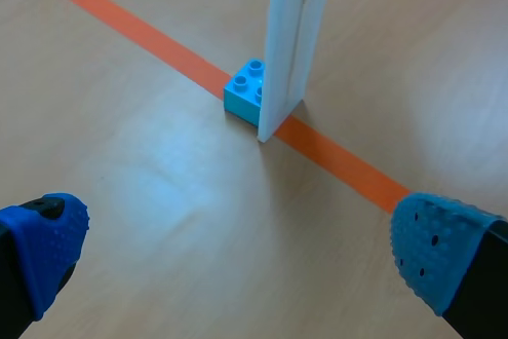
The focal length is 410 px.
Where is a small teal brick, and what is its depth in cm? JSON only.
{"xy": [243, 87], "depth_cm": 23.7}
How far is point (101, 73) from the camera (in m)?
0.271
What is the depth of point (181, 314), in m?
0.201
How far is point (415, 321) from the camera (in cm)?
19.5
